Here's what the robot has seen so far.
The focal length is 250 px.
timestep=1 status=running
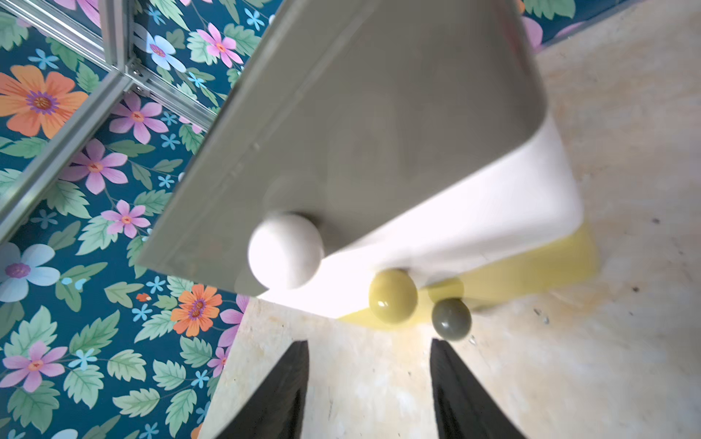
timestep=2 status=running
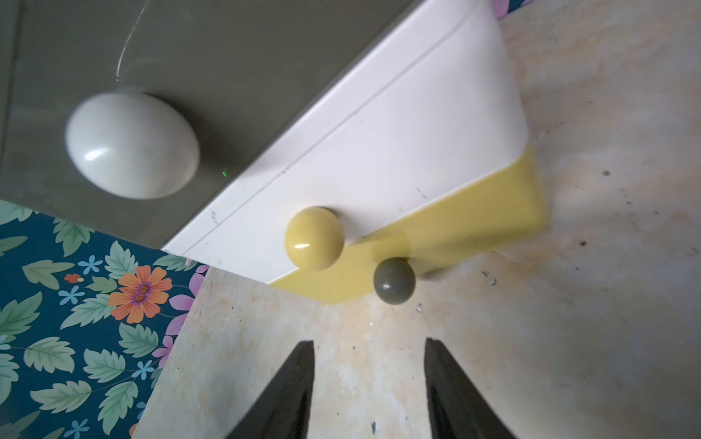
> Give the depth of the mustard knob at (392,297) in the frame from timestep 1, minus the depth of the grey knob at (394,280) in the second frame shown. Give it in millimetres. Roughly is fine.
-23 mm
